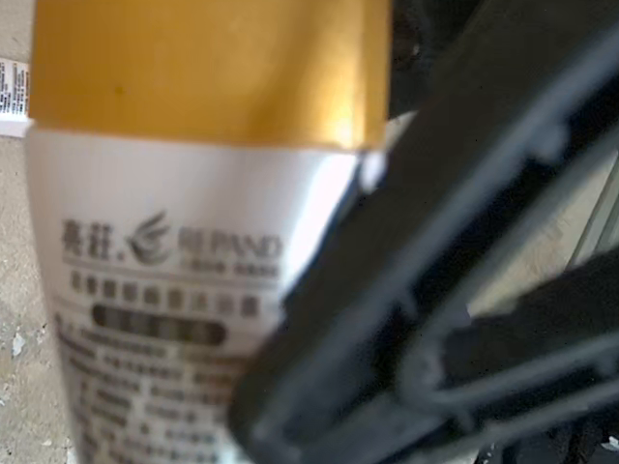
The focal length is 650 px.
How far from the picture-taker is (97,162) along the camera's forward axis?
2.39 inches

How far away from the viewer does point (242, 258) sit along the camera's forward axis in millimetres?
61

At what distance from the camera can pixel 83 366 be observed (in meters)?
0.065

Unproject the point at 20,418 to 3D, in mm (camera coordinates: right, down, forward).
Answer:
(-128, 77, 280)

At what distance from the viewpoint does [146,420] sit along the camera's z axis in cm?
6.3

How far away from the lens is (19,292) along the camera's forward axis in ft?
0.964

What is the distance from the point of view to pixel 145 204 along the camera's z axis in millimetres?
60

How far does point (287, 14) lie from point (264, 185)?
15 millimetres

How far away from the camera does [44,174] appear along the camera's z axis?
0.064 metres

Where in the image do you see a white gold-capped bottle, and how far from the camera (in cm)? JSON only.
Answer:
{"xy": [191, 261], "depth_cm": 6.0}

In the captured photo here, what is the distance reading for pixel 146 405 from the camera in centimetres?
6.3

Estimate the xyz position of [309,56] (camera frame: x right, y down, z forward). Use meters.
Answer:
(0.000, -0.015, 0.060)
